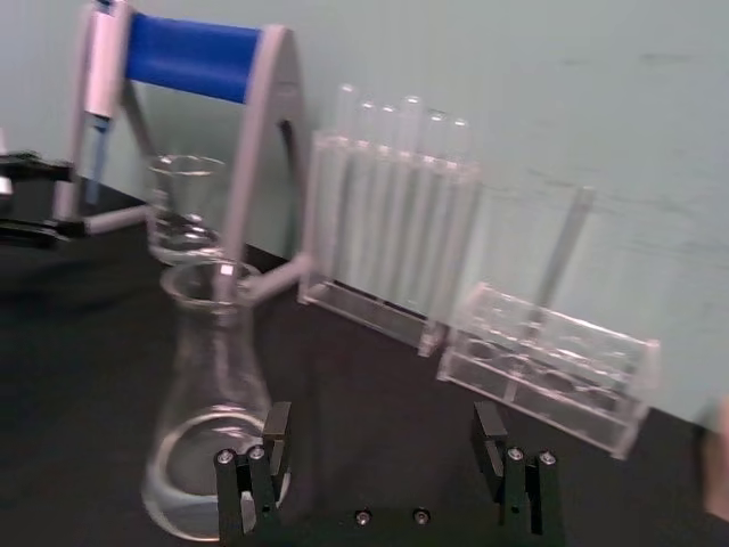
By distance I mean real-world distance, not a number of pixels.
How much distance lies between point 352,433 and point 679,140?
33.8cm

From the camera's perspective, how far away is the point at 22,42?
782 millimetres

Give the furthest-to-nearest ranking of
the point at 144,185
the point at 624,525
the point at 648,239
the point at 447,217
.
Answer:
1. the point at 144,185
2. the point at 447,217
3. the point at 648,239
4. the point at 624,525

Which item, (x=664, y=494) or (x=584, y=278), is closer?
(x=664, y=494)

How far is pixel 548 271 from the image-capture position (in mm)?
428

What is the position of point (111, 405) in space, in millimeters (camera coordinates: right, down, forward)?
(-192, 100, 340)

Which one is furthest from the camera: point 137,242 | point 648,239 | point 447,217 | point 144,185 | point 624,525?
point 144,185

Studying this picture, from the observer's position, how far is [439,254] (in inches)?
18.97

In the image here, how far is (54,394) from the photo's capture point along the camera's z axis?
342mm

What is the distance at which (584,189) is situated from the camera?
0.388m

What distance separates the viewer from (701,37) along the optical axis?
0.316m

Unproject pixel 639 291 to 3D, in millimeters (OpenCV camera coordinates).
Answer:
(244, 15, 390)

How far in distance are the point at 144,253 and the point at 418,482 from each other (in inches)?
17.17

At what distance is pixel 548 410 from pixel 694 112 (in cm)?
25.9

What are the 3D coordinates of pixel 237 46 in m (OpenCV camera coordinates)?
(-0.117, -0.215, 0.420)

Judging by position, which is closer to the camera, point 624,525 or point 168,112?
point 624,525

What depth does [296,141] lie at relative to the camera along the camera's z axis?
1.525 feet

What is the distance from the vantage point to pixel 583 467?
341 mm

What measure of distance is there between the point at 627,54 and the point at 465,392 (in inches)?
11.89

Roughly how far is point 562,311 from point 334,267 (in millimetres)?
260

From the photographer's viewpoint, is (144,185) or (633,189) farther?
(144,185)

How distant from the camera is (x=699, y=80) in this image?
0.324m

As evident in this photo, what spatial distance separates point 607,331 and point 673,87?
20.8cm
